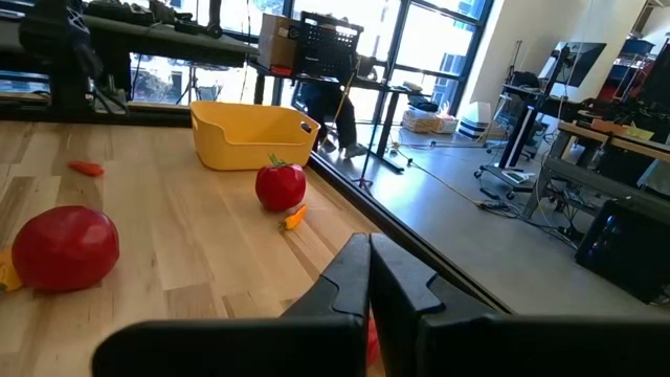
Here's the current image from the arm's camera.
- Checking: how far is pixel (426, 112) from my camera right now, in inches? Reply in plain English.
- The estimated depth of pixel (426, 112) from the camera is 200.2 in.
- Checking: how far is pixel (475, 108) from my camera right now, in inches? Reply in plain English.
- The estimated depth of pixel (475, 108) from the camera is 203.8 in.
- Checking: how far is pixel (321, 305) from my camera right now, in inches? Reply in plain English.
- The estimated depth of pixel (321, 305) from the camera is 2.4 in.
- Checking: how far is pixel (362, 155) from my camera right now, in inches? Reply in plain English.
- The estimated depth of pixel (362, 155) from the camera is 137.7 in.
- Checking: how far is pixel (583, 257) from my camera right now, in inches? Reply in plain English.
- The estimated depth of pixel (583, 257) from the camera is 95.0 in.
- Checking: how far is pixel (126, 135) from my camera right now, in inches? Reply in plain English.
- The estimated depth of pixel (126, 135) from the camera is 23.2 in.
